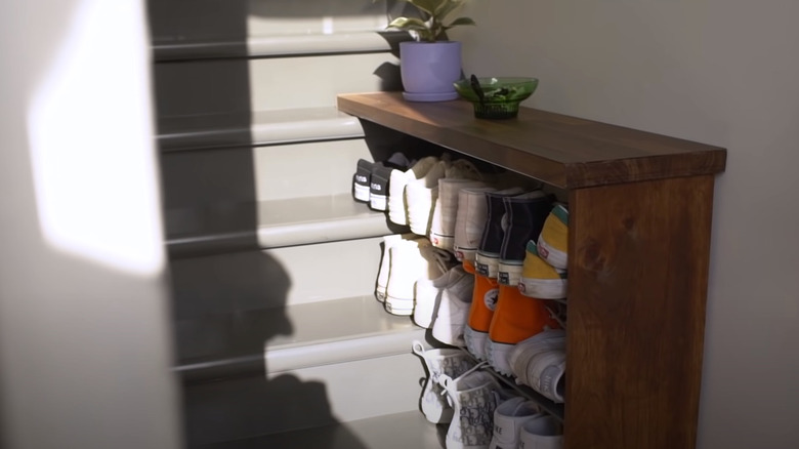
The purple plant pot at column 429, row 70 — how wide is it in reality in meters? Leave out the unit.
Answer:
0.13
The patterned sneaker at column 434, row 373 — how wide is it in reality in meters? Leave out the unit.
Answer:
0.09
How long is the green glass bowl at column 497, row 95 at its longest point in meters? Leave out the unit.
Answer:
0.12
